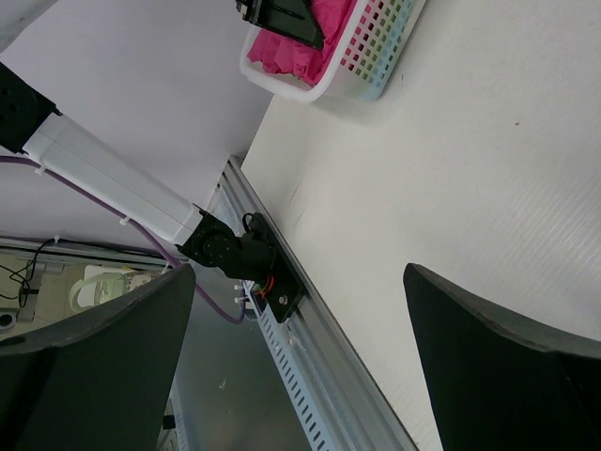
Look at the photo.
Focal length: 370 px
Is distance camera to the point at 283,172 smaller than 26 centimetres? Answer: No.
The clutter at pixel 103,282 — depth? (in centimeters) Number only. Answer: 80.8
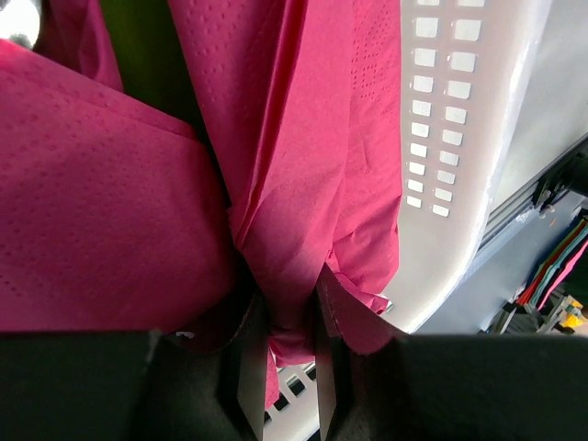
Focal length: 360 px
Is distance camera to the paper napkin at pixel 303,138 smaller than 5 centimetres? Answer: No.
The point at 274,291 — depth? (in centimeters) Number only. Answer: 10.7
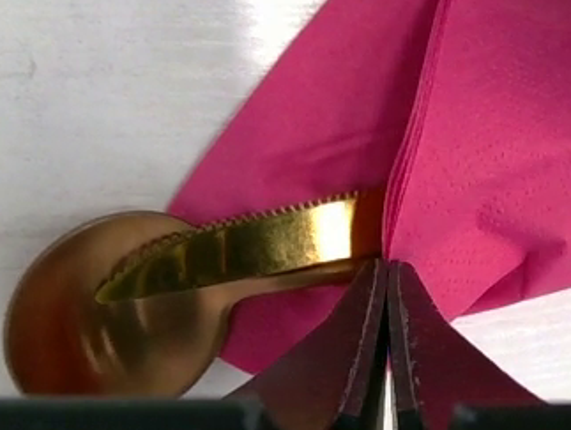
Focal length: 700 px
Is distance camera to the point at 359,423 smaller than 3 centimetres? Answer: No.
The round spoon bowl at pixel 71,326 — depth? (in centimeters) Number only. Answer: 15.7
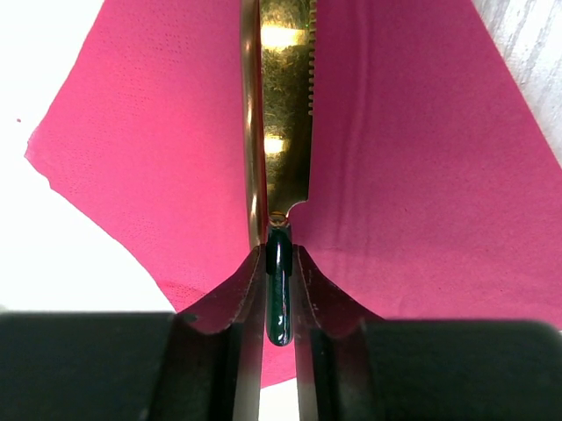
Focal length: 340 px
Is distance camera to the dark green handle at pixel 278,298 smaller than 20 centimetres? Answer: Yes.
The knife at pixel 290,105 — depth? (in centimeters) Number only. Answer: 12.0
